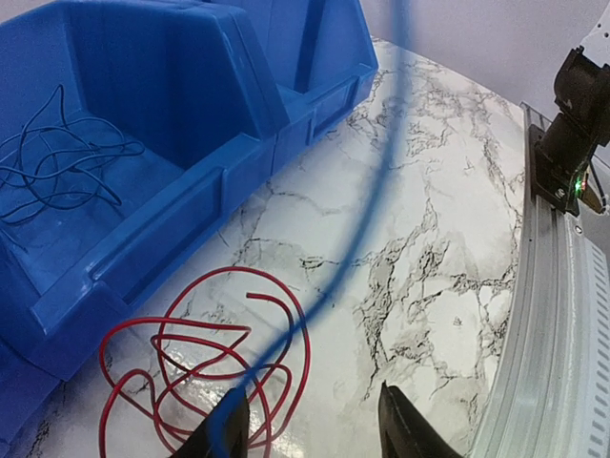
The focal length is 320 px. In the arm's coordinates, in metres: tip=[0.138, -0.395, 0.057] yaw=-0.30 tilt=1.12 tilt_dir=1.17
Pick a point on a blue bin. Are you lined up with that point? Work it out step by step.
Blue bin: pixel (225, 88)
Going straight down, the gripper lands at: (294, 418)
Error right in the image: about -0.048 m
Error up in the image: about 0.129 m
Image right, in the arm's axes = (cos(yaw), sin(yaw)) = (cos(-0.30), sin(-0.30)) = (0.955, -0.296)
Image up, in the arm's axes = (-sin(yaw), cos(yaw)) = (0.296, 0.955)
Move = error right * image right + error up * image up = -0.048 * (0.955, -0.296) + 0.129 * (0.296, 0.955) = (-0.008, 0.137) m
Goal = tip + move = (0.138, -0.395) + (-0.008, 0.137) = (0.130, -0.258) m
Length of the move = sqrt((-0.008)^2 + 0.137^2) = 0.137 m
Lined up (within 0.02 m)? 0.137 >= 0.02, so no
